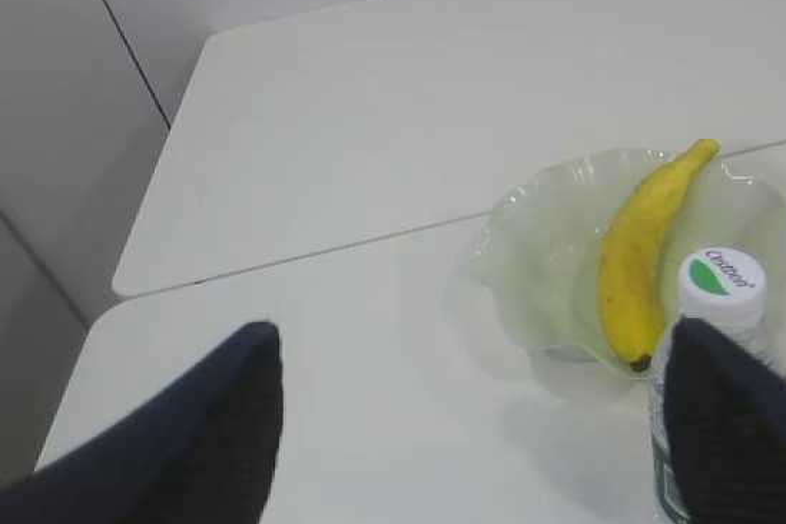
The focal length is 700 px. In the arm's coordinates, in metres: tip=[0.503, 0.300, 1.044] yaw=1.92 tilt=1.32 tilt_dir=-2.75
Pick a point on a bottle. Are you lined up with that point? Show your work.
Bottle: pixel (720, 279)
Going straight down, the gripper lands: below the image
Offset right in the image ≈ 0.081 m
Offset up in the image ≈ 0.117 m
Image right, in the arm's axes = (cos(yaw), sin(yaw)) = (cos(1.92), sin(1.92)) = (-0.342, 0.940)
Image up, in the arm's axes = (-sin(yaw), cos(yaw)) = (-0.940, -0.342)
Move = offset right · image right + offset up · image up = 0.081 · (-0.342, 0.940) + 0.117 · (-0.940, -0.342) = (-0.138, 0.036) m
Target = tip + move = (0.503, 0.300) + (-0.138, 0.036) = (0.365, 0.336) m
Length of the move = √((-0.138)² + 0.036²) = 0.143 m
Lined up (within 0.02 m)? 0.143 ≥ 0.02, so no
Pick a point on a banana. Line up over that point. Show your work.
Banana: pixel (637, 232)
Going straight down, the gripper lands: below the image
Offset right in the image ≈ 0.085 m
Offset up in the image ≈ 0.297 m
Image right, in the arm's axes = (cos(yaw), sin(yaw)) = (cos(1.92), sin(1.92)) = (-0.342, 0.940)
Image up, in the arm's axes = (-sin(yaw), cos(yaw)) = (-0.940, -0.342)
Move = offset right · image right + offset up · image up = 0.085 · (-0.342, 0.940) + 0.297 · (-0.940, -0.342) = (-0.308, -0.022) m
Target = tip + move = (0.503, 0.300) + (-0.308, -0.022) = (0.195, 0.278) m
Length of the move = √((-0.308)² + (-0.022)²) = 0.309 m
Already lined up (within 0.02 m)? 0.309 ≥ 0.02, so no
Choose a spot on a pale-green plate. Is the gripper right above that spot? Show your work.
Pale-green plate: pixel (536, 258)
Going straight down, the gripper lands: below the image
Offset right in the image ≈ 0.014 m
Offset up in the image ≈ 0.315 m
Image right, in the arm's axes = (cos(yaw), sin(yaw)) = (cos(1.92), sin(1.92)) = (-0.342, 0.940)
Image up, in the arm's axes = (-sin(yaw), cos(yaw)) = (-0.940, -0.342)
Move = offset right · image right + offset up · image up = 0.014 · (-0.342, 0.940) + 0.315 · (-0.940, -0.342) = (-0.301, -0.095) m
Target = tip + move = (0.503, 0.300) + (-0.301, -0.095) = (0.202, 0.205) m
Length of the move = √((-0.301)² + (-0.095)²) = 0.316 m
Lined up (within 0.02 m)? 0.316 ≥ 0.02, so no
